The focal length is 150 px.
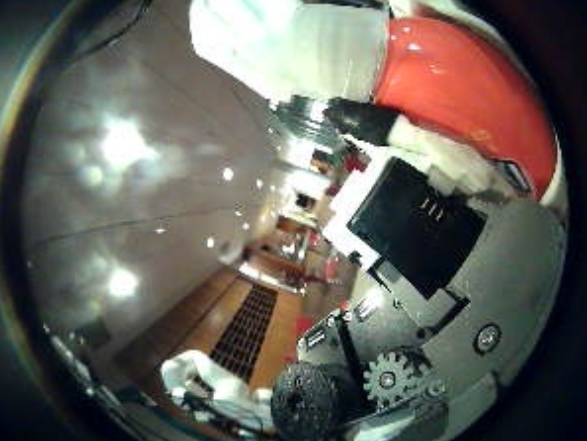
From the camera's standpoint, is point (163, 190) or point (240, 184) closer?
point (163, 190)

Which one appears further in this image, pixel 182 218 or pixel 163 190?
pixel 182 218

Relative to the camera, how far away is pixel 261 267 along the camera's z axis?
18.470ft

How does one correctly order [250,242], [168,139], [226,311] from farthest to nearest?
[250,242], [226,311], [168,139]

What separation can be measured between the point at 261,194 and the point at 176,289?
3942 millimetres

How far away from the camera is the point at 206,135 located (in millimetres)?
2146

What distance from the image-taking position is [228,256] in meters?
4.69

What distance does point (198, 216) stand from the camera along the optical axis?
110.47 inches

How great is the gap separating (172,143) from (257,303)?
4195mm

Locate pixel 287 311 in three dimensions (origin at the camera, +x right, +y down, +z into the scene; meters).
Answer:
(-0.170, 2.556, 3.875)

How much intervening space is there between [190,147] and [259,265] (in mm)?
4737

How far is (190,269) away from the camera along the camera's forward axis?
300.9cm

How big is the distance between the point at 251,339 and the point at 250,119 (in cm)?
500.4

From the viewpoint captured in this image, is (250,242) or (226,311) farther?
(250,242)

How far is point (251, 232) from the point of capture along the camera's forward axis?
5828mm

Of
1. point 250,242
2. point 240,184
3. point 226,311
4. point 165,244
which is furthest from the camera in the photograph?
point 250,242

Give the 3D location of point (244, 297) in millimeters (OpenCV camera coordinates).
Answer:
(-1377, 2162, 3856)

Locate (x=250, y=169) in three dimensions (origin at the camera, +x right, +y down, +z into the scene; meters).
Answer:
(-1.222, -1.433, 4.004)

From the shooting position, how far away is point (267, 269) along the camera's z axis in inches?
220.37

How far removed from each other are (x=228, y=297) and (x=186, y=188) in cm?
294.8

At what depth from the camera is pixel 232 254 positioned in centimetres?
492.0

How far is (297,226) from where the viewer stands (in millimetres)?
6414

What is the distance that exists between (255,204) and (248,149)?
2168 mm
